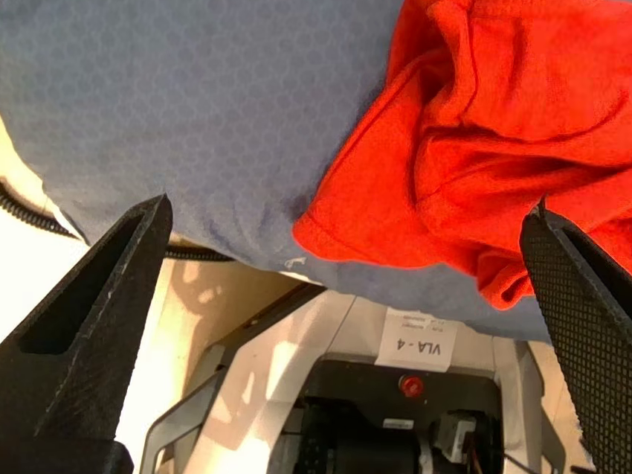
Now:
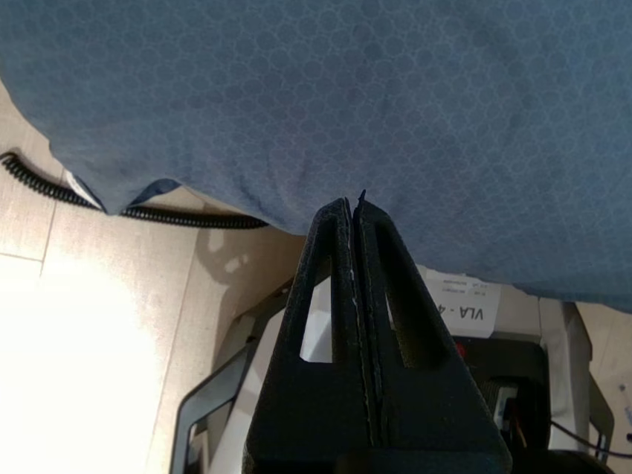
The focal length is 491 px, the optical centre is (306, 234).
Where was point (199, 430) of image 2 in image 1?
[166, 458]
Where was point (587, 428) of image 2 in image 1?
[540, 462]
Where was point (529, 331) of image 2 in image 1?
[483, 366]
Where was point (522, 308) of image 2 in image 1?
[477, 344]
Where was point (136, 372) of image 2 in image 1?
hidden
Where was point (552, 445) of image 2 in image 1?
out of view
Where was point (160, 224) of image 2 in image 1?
hidden
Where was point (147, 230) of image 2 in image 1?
hidden
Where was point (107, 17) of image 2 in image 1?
[103, 91]
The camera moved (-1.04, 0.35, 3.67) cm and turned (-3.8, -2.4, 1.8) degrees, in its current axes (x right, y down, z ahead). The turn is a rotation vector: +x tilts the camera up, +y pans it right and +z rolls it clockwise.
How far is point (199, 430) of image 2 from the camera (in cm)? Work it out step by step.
Same point in image 1: (166, 458)
Lens distortion: small
Corrected for the turn = (166, 458) rotated by (3.8, 2.4, -1.8) degrees = (198, 421)
Disparity in y = 421 - 430 = -9 px, too small to triangulate
Depth by eye ≈ 54.4 cm
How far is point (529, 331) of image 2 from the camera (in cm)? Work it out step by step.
Same point in image 1: (483, 366)
Lens distortion: small
Corrected for the turn = (483, 366) rotated by (3.8, 2.4, -1.8) degrees = (507, 328)
Disparity in x = 507 - 529 = -22 px
Pixels from centre = 507 - 306 = 201 px
Depth = (focal length * move right - pixels from centre * move ahead) / disparity = (491 * (-1.04) - 201 * 3.67) / (-22) = (-510.64 - 737.67) / (-22) = -1248.31 / (-22) = 56.7 cm
